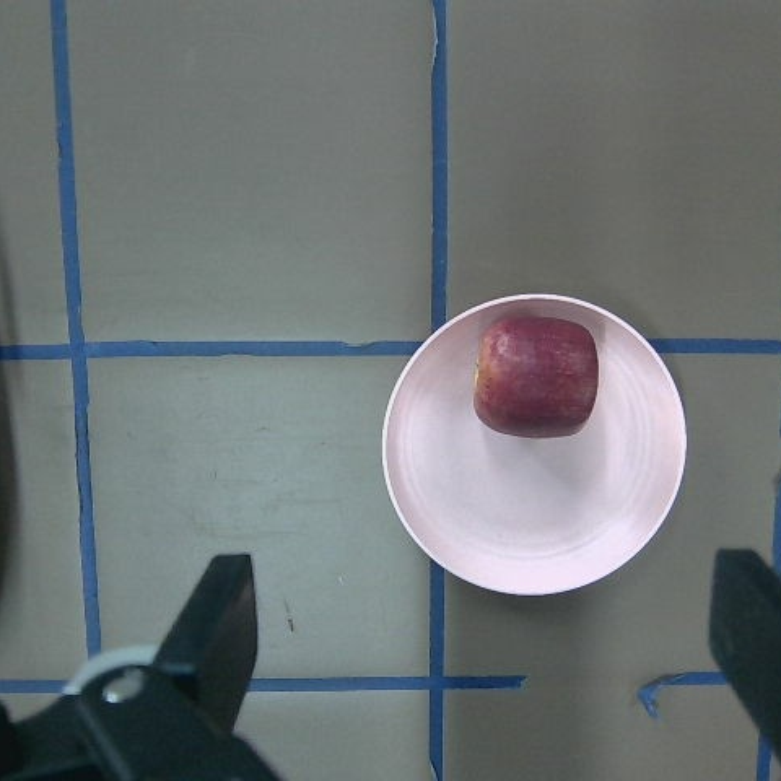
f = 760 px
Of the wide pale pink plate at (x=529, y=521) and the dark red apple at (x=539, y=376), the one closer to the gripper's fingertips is the dark red apple.
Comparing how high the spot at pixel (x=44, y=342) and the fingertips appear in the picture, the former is higher.
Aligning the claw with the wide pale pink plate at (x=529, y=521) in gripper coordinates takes 0.051 m to the right and 0.126 m down.
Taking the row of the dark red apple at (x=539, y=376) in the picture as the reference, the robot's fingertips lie below it.
